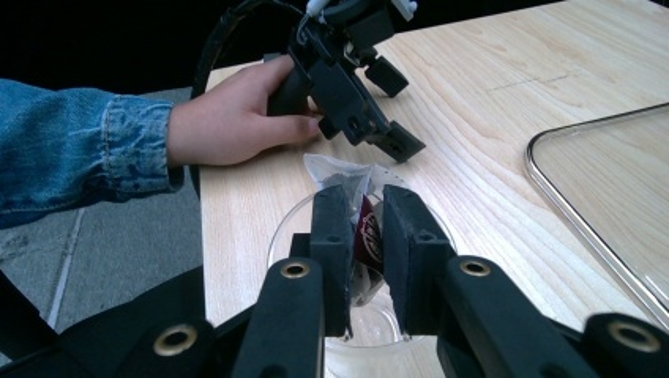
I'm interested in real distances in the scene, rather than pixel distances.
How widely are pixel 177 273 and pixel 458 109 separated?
903 mm

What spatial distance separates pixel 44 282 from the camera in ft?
3.161

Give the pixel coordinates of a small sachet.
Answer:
(344, 177)

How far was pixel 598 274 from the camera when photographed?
21.1cm

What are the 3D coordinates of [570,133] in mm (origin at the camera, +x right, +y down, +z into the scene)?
(206, -50, 295)

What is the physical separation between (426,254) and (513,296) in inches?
0.77

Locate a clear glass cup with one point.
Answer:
(286, 229)

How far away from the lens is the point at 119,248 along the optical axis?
40.48 inches

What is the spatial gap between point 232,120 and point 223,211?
7.0 cm

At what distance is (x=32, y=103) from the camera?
224mm

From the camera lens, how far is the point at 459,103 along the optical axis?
33.2cm

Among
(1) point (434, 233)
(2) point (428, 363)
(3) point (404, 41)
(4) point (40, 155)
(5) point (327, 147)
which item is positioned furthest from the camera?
(3) point (404, 41)

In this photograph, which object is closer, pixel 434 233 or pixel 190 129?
pixel 434 233

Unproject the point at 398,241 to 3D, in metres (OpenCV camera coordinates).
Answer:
(0.016, 0.013, 0.086)

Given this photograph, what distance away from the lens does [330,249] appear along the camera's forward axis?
0.075m

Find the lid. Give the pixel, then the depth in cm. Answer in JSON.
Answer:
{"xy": [570, 207], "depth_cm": 24.1}

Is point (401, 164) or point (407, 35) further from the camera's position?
point (407, 35)

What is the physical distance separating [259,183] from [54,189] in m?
0.140

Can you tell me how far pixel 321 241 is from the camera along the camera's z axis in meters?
0.076

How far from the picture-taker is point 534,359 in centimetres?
4.8
